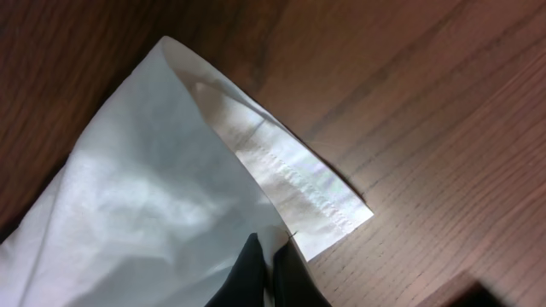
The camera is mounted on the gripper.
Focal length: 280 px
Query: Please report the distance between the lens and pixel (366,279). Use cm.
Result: roughly 18.6 cm
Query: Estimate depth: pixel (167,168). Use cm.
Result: roughly 15.0 cm
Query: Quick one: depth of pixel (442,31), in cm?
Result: roughly 13.8 cm
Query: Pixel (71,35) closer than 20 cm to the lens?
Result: yes
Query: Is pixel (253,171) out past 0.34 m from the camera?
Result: no
